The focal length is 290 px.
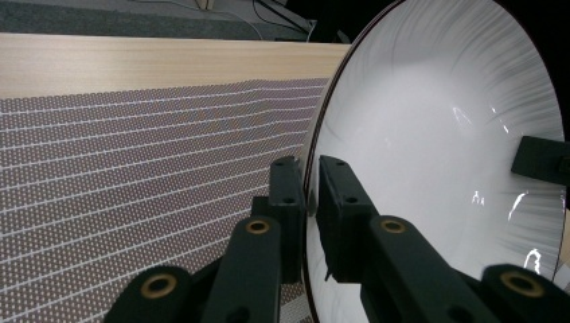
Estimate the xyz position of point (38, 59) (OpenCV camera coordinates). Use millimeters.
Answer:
(-171, -71, 201)

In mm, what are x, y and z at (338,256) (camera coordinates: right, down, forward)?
(14, 25, 76)

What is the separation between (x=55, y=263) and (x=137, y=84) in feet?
0.44

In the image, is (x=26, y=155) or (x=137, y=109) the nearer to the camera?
(x=26, y=155)

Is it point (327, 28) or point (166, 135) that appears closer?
point (166, 135)

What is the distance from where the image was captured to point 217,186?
0.20 m

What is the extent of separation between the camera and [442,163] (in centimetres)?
17.4

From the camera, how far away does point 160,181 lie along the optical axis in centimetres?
18.3

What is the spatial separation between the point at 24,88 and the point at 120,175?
87mm

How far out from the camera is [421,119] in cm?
16.6

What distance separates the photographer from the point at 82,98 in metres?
0.20

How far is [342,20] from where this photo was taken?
1379 millimetres

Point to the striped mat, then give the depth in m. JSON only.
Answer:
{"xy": [147, 175], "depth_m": 0.182}

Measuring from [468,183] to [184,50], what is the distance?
0.813 feet

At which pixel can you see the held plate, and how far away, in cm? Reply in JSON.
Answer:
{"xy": [430, 155], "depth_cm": 17.0}

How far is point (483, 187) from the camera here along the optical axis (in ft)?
0.59

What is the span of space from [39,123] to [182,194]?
0.10 meters

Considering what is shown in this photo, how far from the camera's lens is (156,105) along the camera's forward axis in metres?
0.21

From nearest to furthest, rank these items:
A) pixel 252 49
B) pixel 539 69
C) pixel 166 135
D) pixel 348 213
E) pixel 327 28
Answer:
pixel 348 213
pixel 539 69
pixel 166 135
pixel 252 49
pixel 327 28
